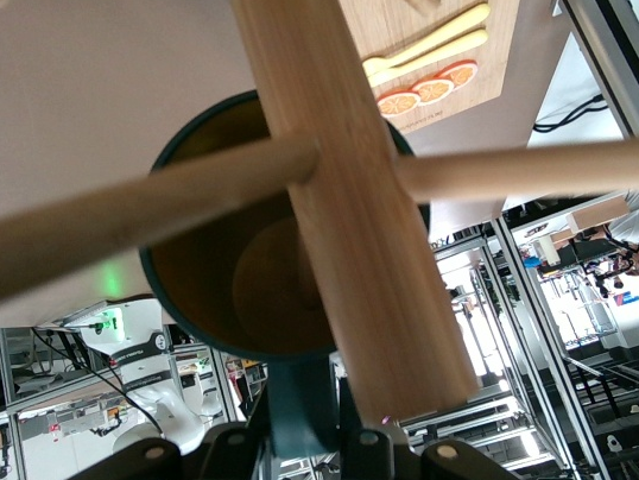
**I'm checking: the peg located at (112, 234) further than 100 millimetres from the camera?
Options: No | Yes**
No

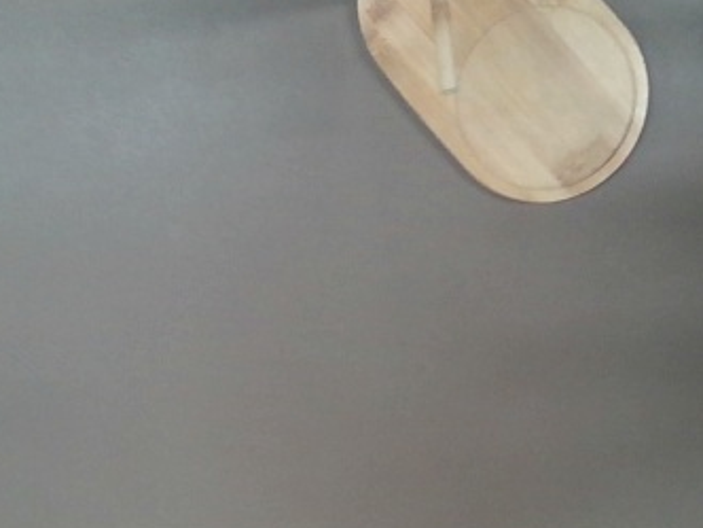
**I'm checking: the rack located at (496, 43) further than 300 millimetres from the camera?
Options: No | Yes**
Yes

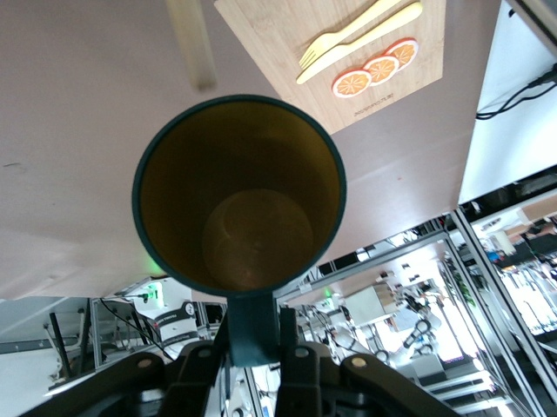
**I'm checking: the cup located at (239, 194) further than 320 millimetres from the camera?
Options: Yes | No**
No

